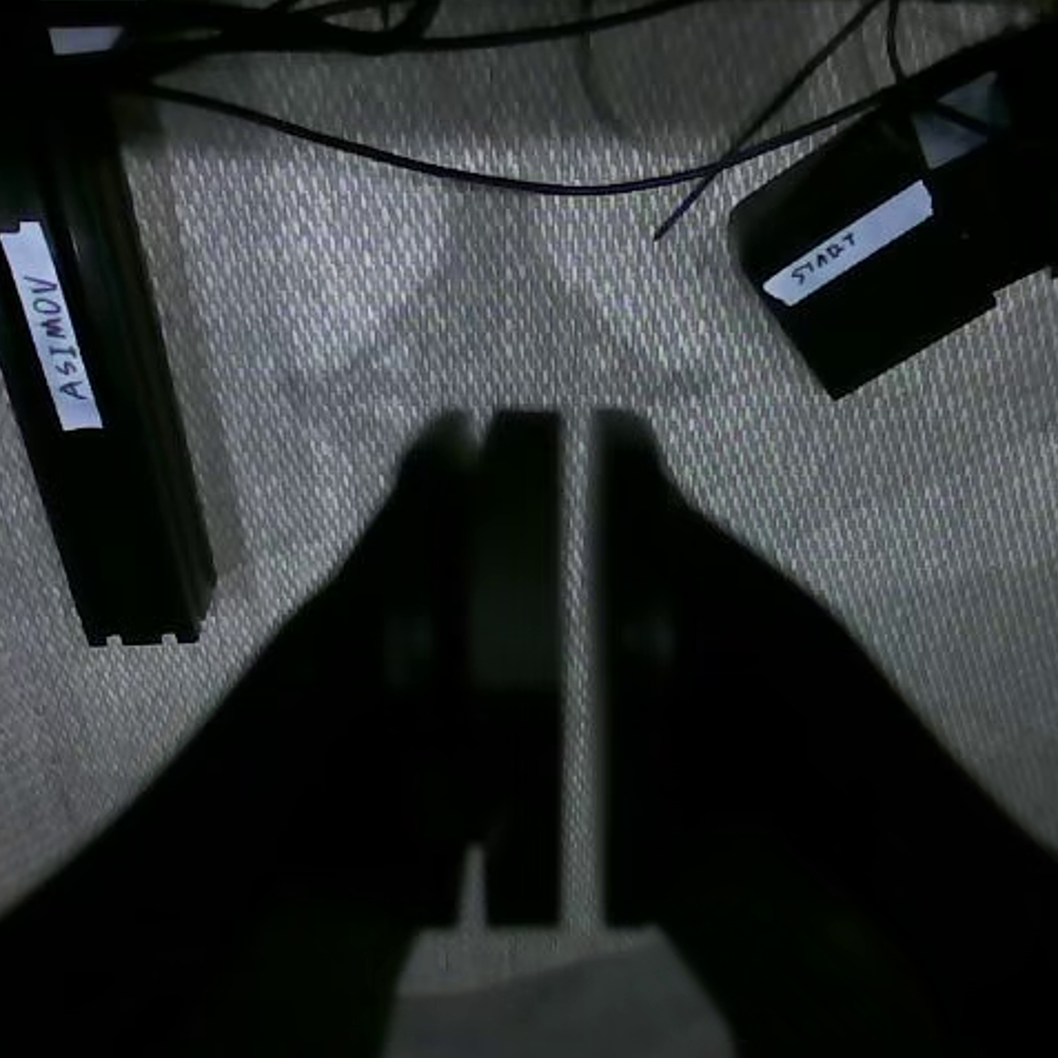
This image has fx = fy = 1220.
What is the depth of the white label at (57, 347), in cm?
50.8
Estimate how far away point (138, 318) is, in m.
0.540
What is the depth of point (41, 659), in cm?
63.1
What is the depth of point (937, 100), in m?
0.525
